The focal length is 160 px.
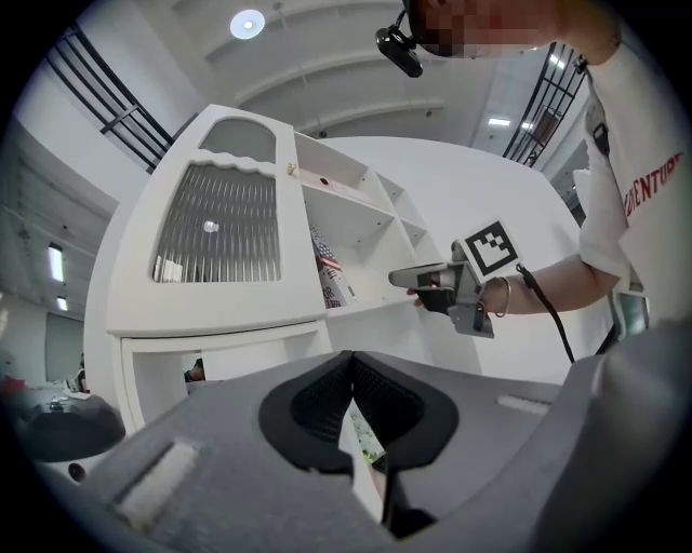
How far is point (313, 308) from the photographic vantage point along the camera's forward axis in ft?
0.79

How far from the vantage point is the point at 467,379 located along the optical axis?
6.1cm

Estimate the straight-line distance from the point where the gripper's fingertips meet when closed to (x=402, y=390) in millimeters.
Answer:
50

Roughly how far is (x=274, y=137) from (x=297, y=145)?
0.18 meters

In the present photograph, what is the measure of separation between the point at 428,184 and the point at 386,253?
82.4 centimetres

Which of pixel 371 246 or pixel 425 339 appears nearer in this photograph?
pixel 371 246

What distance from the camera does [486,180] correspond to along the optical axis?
1004 mm

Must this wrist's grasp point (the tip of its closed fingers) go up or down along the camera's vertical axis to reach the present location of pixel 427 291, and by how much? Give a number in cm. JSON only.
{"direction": "up", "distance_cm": 2.7}

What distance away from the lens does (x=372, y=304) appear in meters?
0.34

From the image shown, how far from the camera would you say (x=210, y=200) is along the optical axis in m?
0.21

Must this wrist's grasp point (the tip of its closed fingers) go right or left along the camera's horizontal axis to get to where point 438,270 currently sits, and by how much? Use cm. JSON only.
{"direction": "right", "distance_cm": 12.0}

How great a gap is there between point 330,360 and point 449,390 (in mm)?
68

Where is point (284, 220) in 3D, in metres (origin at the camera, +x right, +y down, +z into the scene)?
(-0.111, -0.096, 0.273)

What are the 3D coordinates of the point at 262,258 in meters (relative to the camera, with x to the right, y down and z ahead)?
(-0.130, -0.024, 0.232)

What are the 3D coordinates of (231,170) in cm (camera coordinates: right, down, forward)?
(-23.2, -21.1, 25.4)

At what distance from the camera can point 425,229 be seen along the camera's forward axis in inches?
29.71

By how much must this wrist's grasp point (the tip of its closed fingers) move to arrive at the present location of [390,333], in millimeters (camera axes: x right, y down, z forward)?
(215, 249, 687)

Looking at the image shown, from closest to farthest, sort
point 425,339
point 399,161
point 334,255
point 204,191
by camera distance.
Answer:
point 204,191 → point 334,255 → point 425,339 → point 399,161

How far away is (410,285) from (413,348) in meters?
0.70

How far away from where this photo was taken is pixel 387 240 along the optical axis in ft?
2.07

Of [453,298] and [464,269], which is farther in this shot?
[453,298]

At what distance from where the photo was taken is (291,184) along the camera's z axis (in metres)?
0.32

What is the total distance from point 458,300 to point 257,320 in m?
0.26

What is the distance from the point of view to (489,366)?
0.56m

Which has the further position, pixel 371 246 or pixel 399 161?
pixel 399 161

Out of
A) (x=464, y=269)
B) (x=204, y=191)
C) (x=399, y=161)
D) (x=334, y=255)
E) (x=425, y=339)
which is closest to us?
(x=464, y=269)

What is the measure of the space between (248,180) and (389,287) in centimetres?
56.3
